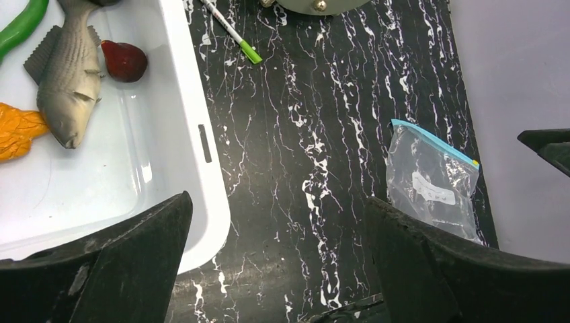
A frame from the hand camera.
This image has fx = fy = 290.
[INFO] fingertips to the grey-brown fish: 31 cm
[INFO] fingertips to the green pepper: 38 cm
